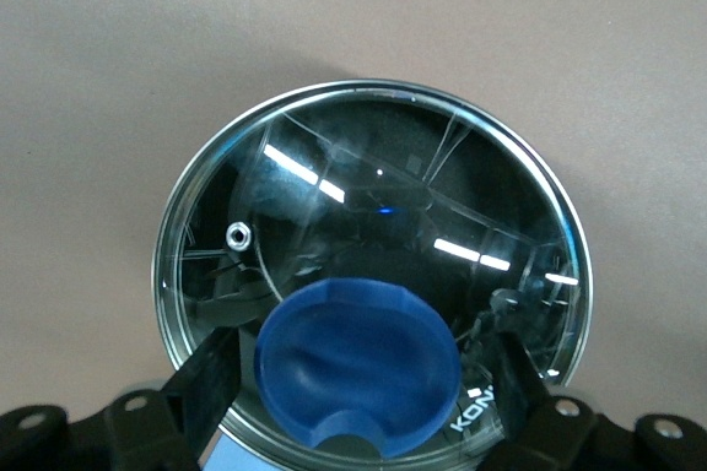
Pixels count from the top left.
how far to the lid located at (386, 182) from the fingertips 10.1 centimetres
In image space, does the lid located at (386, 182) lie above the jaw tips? yes
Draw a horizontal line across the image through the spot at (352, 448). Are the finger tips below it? no
